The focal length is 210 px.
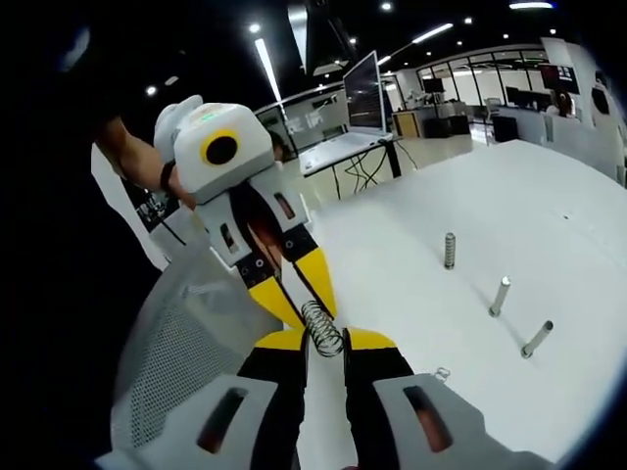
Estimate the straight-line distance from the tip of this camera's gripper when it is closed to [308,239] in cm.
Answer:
6.6

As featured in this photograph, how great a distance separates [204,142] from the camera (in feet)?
0.34

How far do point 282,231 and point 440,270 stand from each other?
9.62 inches

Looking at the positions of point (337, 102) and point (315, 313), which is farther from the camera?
point (337, 102)

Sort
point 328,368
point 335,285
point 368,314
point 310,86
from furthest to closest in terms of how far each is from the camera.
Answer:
point 310,86 → point 335,285 → point 368,314 → point 328,368

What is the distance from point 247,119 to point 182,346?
25.5 centimetres

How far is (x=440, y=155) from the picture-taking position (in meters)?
2.76

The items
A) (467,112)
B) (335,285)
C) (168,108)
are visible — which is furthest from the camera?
(467,112)

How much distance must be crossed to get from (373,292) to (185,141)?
286 mm

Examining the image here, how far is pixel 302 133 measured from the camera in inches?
203.73

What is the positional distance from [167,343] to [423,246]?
40.6 centimetres

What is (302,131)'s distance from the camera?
202.73 inches

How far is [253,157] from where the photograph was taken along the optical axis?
14.0cm

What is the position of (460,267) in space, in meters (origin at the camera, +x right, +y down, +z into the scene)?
(0.206, 0.042, 0.258)

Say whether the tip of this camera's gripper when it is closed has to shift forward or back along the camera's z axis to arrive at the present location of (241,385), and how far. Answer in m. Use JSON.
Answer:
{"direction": "back", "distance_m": 0.073}

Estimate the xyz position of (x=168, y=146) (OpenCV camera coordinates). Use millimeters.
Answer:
(-113, -69, 111)

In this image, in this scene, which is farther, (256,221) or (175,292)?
(175,292)

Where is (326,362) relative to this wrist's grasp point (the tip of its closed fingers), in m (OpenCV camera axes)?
(0.001, 0.089, 0.096)

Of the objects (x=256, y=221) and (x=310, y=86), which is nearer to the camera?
(x=256, y=221)

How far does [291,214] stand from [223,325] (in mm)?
221

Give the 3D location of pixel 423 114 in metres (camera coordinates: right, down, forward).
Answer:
(2.298, -2.846, 3.677)

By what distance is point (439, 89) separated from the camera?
326.4 cm

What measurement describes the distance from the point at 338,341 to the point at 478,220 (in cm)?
37.0

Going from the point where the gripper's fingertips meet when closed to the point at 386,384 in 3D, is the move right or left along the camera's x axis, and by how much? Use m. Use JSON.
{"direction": "right", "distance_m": 0.017}

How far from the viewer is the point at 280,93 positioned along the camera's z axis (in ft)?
15.03

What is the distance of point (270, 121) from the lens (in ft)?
16.37

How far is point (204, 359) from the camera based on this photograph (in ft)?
0.66
